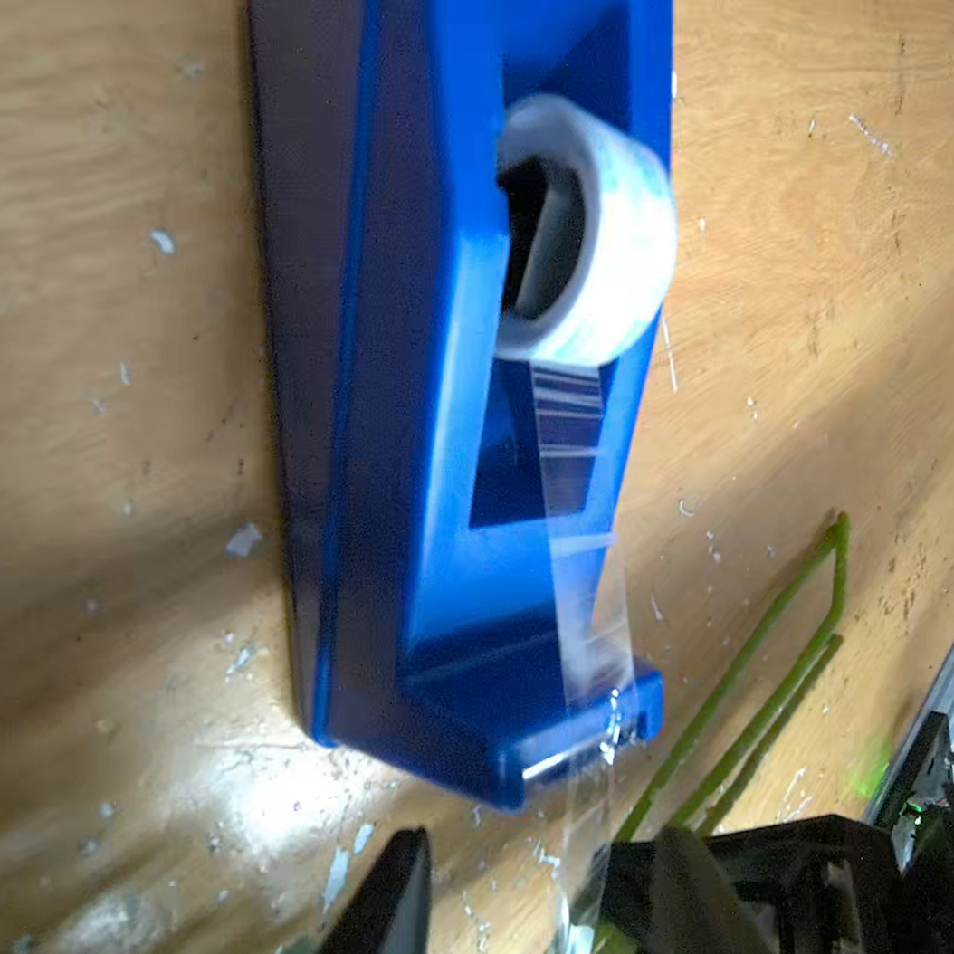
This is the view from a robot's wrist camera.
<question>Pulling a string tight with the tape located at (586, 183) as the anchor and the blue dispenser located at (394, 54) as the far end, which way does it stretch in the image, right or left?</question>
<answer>left</answer>
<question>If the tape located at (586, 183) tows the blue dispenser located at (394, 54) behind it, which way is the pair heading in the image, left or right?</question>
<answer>right</answer>
